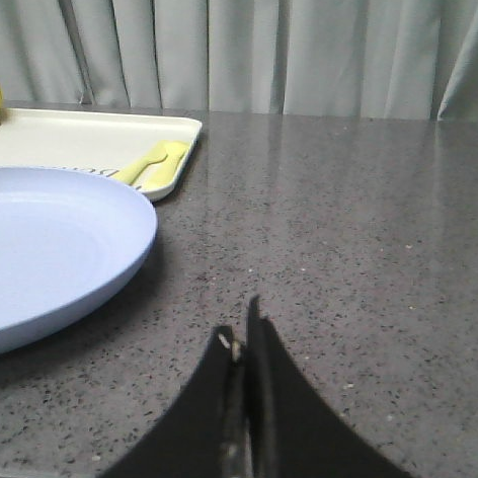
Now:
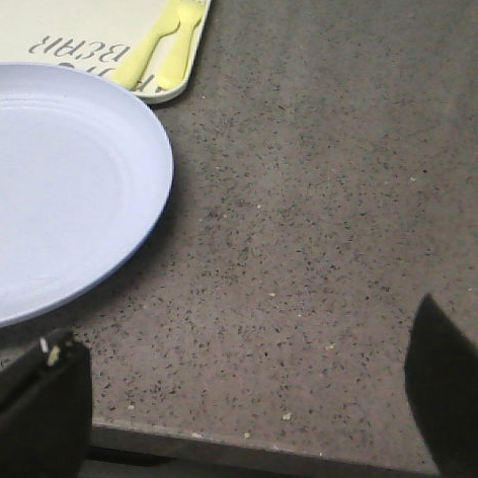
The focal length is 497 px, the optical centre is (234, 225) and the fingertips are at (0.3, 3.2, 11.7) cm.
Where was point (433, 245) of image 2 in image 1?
[446, 295]
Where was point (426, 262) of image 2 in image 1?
[443, 308]
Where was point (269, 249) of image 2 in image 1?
[265, 303]
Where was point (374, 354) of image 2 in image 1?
[403, 392]
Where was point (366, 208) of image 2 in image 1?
[365, 268]
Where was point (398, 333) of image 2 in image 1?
[428, 370]
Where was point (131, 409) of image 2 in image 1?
[96, 461]
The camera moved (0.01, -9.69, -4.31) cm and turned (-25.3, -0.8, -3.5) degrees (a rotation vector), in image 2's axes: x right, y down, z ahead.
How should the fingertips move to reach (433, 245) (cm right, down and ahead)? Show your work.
In image 1: (446, 295)
Lens distortion: small
Without the rotation = (446, 295) rotated by (25.3, 0.8, 3.5) degrees = (463, 84)
Parallax in y = 84 - 245 = -161 px
Pixels from centre = 84 - 225 = -141 px
Depth = (focal length * move down - pixels from centre * move ahead) / parallax = (497 * (-9.69) - (-141) * (-4.31)) / (-161) = (-4815.93 - 607.71) / (-161) = -5423.64 / (-161) = 33.7 cm
Right of the camera = (x - centre x) * depth / focal length = (433 - 234) * 33.7 / 497 = 13.5 cm
Down from the camera = (y - centre y) * depth / focal length = (245 - 225) * 33.7 / 497 = 1.4 cm
From the fingertips = (right, down, depth) - fingertips = (13.5, 1.4, 33.7) - (0.3, 3.2, 11.7) = (13.2, -1.8, 22.0) cm
Would closing now pinch that exact spot? no
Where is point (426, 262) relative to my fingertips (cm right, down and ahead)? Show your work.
In image 1: (443, 308)
Lens distortion: small
Without the rotation = (443, 308) rotated by (25.3, 0.8, 3.5) degrees = (457, 98)
Parallax in y = 98 - 262 = -164 px
Pixels from centre = 98 - 225 = -127 px
Depth = (focal length * move down - pixels from centre * move ahead) / parallax = (497 * (-9.69) - (-127) * (-4.31)) / (-164) = (-4815.93 - 547.37) / (-164) = -5363.3 / (-164) = 32.7 cm
Right of the camera = (x - centre x) * depth / focal length = (426 - 234) * 32.7 / 497 = 12.6 cm
Down from the camera = (y - centre y) * depth / focal length = (262 - 225) * 32.7 / 497 = 2.4 cm
From the fingertips = (right, down, depth) - fingertips = (12.6, 2.4, 32.7) - (0.3, 3.2, 11.7) = (12.3, -0.8, 21.0) cm
Would closing now pinch that exact spot? no
